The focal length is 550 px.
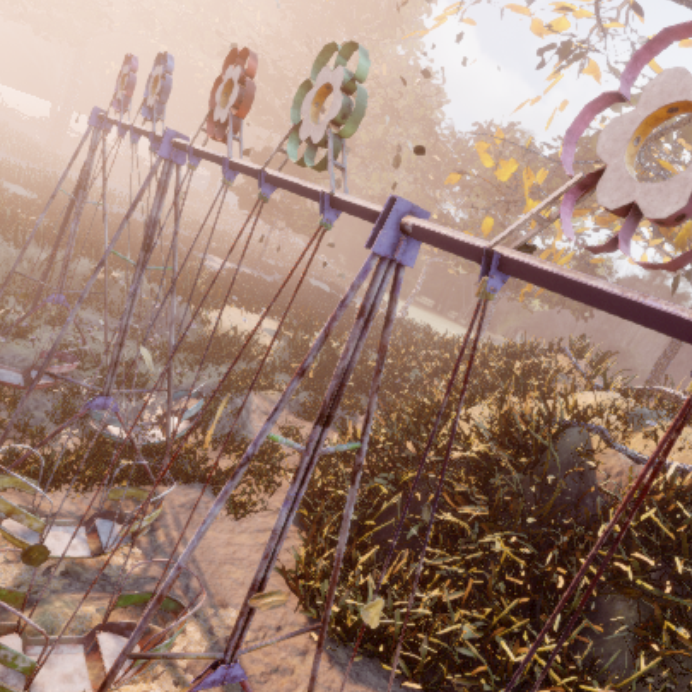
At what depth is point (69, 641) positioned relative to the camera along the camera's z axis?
6.57 meters

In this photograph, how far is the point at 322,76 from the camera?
18.2ft

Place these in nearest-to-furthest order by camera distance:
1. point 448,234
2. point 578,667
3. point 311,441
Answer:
1. point 448,234
2. point 311,441
3. point 578,667

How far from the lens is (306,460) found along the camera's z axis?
4539mm

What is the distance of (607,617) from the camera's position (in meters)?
8.49

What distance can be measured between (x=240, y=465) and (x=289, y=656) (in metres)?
5.05

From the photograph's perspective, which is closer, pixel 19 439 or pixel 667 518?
pixel 667 518

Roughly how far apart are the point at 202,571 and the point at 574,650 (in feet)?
21.0

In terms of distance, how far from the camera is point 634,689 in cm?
706

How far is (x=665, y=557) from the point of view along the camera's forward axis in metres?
8.98

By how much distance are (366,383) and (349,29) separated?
129 feet

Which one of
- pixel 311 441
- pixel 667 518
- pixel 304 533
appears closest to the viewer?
pixel 311 441

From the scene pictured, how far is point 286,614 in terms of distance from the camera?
848cm

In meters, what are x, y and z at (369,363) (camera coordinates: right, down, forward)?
(1.05, 0.86, 22.62)

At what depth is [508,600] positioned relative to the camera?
8.40m

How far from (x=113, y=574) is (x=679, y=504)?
9692mm

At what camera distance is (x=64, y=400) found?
43.7 ft

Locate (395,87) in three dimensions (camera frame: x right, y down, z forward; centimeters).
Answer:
(506, -2445, 5669)

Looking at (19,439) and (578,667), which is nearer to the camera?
(578,667)

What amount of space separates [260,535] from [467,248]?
28.0ft

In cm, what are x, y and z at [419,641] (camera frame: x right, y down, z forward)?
(117, 472, 809)

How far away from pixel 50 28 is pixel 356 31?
28642mm

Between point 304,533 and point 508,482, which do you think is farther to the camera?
point 304,533
